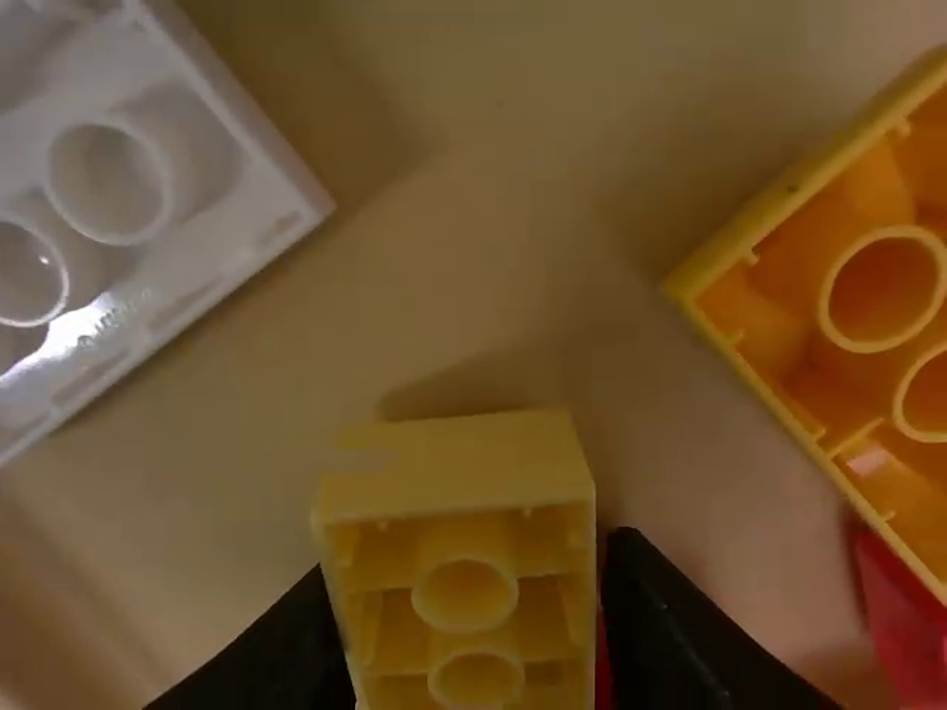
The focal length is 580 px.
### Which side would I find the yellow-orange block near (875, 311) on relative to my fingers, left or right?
right

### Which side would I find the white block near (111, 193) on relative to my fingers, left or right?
left

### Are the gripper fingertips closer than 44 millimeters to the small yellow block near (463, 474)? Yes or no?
Yes

